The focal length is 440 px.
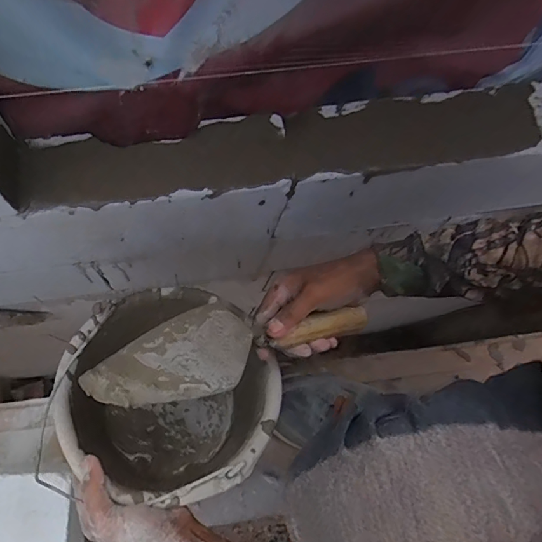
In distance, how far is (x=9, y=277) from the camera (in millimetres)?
672

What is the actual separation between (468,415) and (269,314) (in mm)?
215

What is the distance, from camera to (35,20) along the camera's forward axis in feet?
1.293

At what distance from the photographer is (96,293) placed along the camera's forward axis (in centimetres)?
85.1

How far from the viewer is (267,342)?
0.444 metres

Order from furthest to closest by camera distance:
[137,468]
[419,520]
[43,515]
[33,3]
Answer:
1. [137,468]
2. [43,515]
3. [33,3]
4. [419,520]

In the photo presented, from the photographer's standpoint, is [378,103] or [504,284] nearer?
[504,284]

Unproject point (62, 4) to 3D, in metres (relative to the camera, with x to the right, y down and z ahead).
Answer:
(-0.199, -0.254, 0.398)

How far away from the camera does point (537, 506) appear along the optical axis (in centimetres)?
25.1

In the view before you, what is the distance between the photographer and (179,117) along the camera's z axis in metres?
0.498

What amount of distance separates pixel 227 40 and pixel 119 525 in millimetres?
473

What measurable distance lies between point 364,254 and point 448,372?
1.096 ft

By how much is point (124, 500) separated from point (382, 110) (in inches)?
20.83

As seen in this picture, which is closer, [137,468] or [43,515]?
[43,515]

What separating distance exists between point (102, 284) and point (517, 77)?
71.0cm

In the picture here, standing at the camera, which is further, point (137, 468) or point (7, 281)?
point (7, 281)

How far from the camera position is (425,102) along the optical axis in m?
0.582

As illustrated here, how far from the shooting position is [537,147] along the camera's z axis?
58.0cm

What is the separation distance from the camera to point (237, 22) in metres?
0.448

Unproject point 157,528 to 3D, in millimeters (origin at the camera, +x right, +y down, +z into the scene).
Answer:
(-103, 233, 387)

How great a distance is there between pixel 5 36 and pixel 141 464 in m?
0.509

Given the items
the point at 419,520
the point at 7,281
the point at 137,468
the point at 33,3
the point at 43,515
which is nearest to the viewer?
the point at 419,520

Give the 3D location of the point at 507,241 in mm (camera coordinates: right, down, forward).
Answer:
(209, -26, 432)
